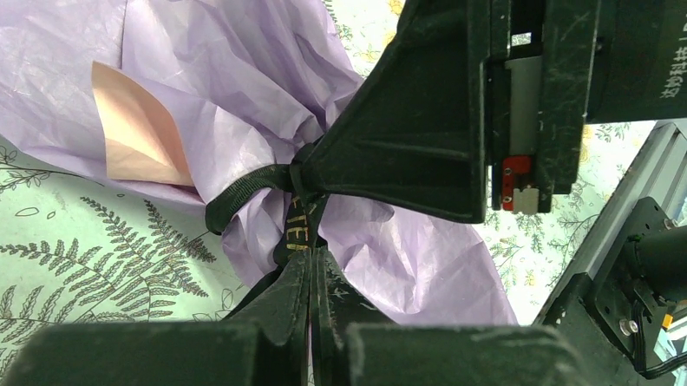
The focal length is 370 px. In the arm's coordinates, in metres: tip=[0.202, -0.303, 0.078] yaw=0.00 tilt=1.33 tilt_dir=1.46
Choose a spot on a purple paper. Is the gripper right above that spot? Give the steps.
Purple paper: pixel (241, 62)
Spot straight below the gripper: (266, 292)
Error right in the picture ≈ -0.036 m
Error up in the picture ≈ 0.105 m
Picture right, in the arm's axes = (cos(yaw), sin(yaw)) = (cos(0.00), sin(0.00)) = (1.000, 0.000)
Picture up, in the arm's axes = (-sin(yaw), cos(yaw)) = (0.000, 1.000)
Move = error right × picture right + error up × picture up = -0.036 × (1.000, 0.000) + 0.105 × (0.000, 1.000) = (-0.036, 0.105) m
New position = tip + move = (0.202, -0.303) + (-0.036, 0.105) = (0.166, -0.198) m
Length of the move = √((-0.036)² + 0.105²) = 0.111 m
Lined up (within 0.02 m)? 0.111 ≥ 0.02, so no
